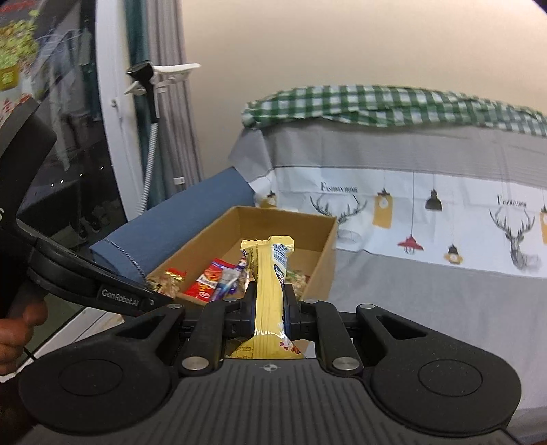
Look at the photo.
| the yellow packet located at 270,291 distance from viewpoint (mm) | 117 |
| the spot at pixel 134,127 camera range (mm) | 1037 |
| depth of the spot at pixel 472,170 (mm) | 598 |
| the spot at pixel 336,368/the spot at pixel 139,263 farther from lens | spot at pixel 139,263 |
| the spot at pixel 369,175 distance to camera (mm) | 761 |
